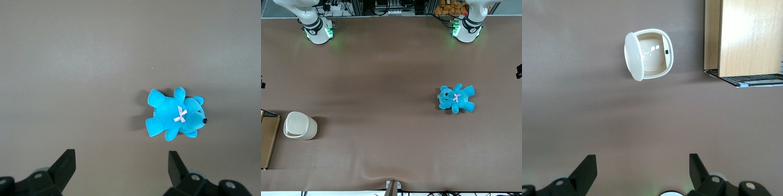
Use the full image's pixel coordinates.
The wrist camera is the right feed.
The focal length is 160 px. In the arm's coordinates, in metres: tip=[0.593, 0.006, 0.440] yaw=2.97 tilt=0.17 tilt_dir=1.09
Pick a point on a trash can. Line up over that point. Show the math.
Trash can: pixel (653, 54)
Where the gripper would land: (658, 78)
Gap right in the picture ≈ -0.015 m
Gap up in the picture ≈ 0.083 m
Picture right, in the arm's axes = (cos(yaw), sin(yaw)) = (cos(2.97), sin(2.97)) = (-0.985, 0.171)
Picture up, in the arm's axes = (-sin(yaw), cos(yaw)) = (-0.171, -0.985)
Move = gap right * picture right + gap up * picture up = -0.015 * (-0.985, 0.171) + 0.083 * (-0.171, -0.985) = (0.001, -0.084) m
New position = tip + move = (0.593, 0.006) + (0.001, -0.084) = (0.594, -0.078) m
Length of the move = sqrt(0.001^2 + (-0.084)^2) = 0.084 m
Lined up already (within 0.02 m)? 0.084 >= 0.02, so no
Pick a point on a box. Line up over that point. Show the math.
Box: pixel (750, 37)
Where the gripper would land: (658, 78)
Gap right in the picture ≈ 0.231 m
Gap up in the picture ≈ 0.124 m
Picture right, in the arm's axes = (cos(yaw), sin(yaw)) = (cos(2.97), sin(2.97)) = (-0.985, 0.171)
Picture up, in the arm's axes = (-sin(yaw), cos(yaw)) = (-0.171, -0.985)
Move = gap right * picture right + gap up * picture up = 0.231 * (-0.985, 0.171) + 0.124 * (-0.171, -0.985) = (-0.249, -0.083) m
New position = tip + move = (0.593, 0.006) + (-0.249, -0.083) = (0.344, -0.077) m
Length of the move = sqrt((-0.249)^2 + (-0.083)^2) = 0.262 m
Lined up already (within 0.02 m)? 0.262 >= 0.02, so no
